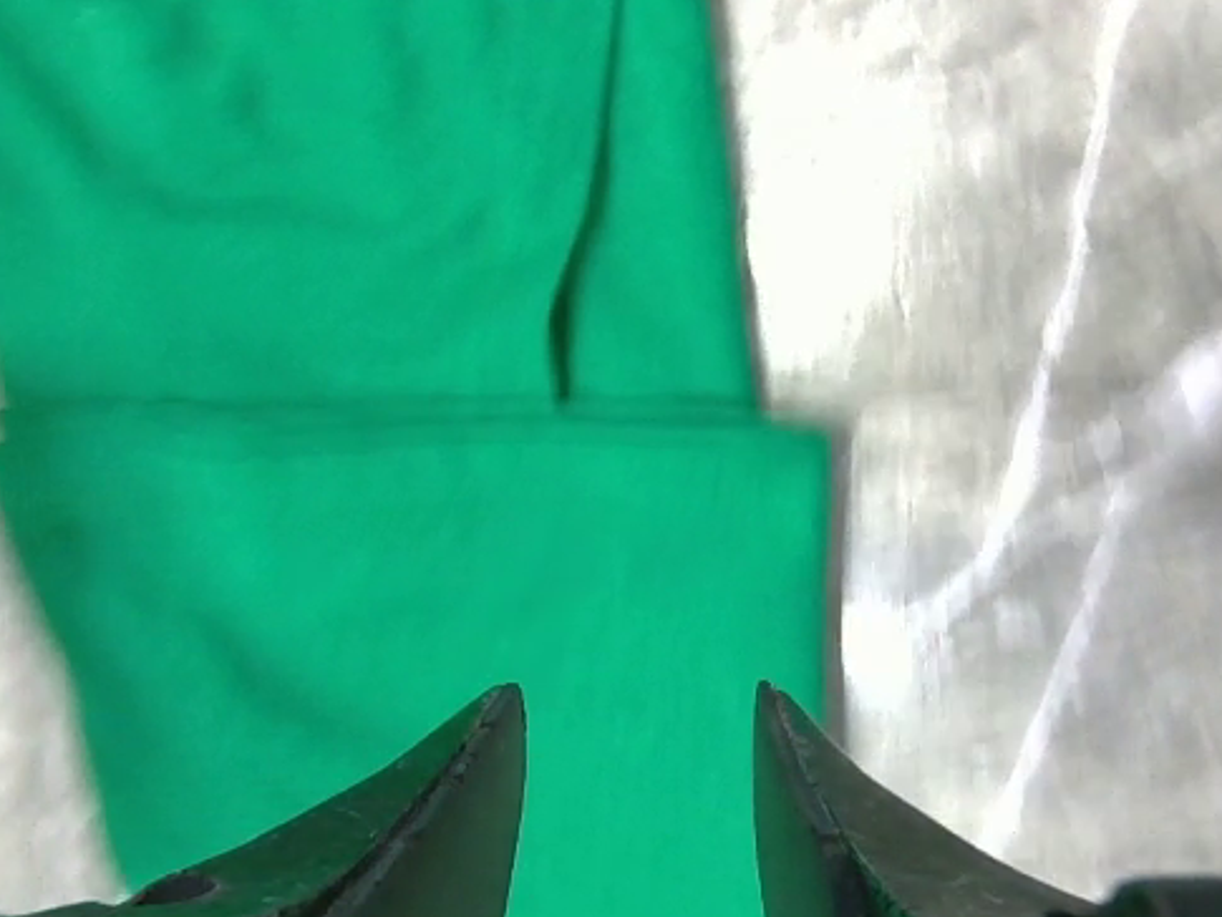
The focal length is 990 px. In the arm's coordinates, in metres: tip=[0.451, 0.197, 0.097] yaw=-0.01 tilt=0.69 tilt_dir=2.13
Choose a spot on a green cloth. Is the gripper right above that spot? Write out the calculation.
Green cloth: pixel (361, 288)
Spot straight below the gripper: (788, 576)
Offset right in the picture ≈ -0.103 m
Offset up in the picture ≈ 0.059 m
Picture right, in the arm's axes = (cos(yaw), sin(yaw)) = (cos(-0.01), sin(-0.01)) = (1.000, -0.010)
Picture up, in the arm's axes = (-sin(yaw), cos(yaw)) = (0.010, 1.000)
Move = offset right * picture right + offset up * picture up = -0.103 * (1.000, -0.010) + 0.059 * (0.010, 1.000) = (-0.102, 0.060) m
New position = tip + move = (0.451, 0.197) + (-0.102, 0.060) = (0.349, 0.257) m
Distance to move = sqrt((-0.102)^2 + 0.060^2) = 0.118 m
Lined up (within 0.02 m)? 0.118 >= 0.02, so no
